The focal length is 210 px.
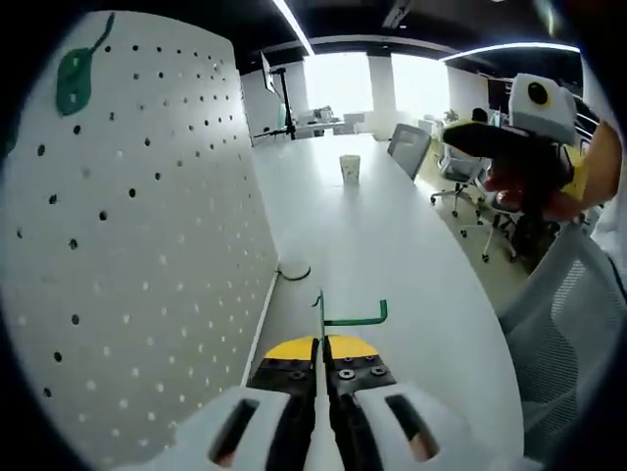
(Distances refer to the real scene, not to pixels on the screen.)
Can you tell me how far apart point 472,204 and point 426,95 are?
4123 mm

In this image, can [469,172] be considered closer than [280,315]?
No

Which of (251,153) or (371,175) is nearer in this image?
(251,153)

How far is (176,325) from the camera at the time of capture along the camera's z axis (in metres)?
0.118

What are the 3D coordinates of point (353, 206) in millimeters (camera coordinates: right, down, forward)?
(93, -85, 521)

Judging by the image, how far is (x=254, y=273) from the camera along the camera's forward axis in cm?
26.5

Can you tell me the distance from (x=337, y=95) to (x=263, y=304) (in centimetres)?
536.5

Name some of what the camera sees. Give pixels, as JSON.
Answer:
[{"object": "white pegboard", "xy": [137, 245]}, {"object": "thin green hook", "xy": [355, 322]}]

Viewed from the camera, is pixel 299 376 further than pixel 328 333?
No

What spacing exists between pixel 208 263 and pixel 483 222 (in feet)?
7.096

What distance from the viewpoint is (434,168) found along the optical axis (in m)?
2.881

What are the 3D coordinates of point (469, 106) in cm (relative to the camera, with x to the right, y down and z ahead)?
(391.3, -341.0, 335.3)

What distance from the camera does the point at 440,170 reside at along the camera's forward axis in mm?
1664

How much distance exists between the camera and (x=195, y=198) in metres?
0.150

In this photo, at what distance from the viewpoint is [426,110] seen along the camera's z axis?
4.109 metres

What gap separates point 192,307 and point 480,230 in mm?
2093

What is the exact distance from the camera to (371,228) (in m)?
0.433

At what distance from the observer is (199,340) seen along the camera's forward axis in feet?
0.460
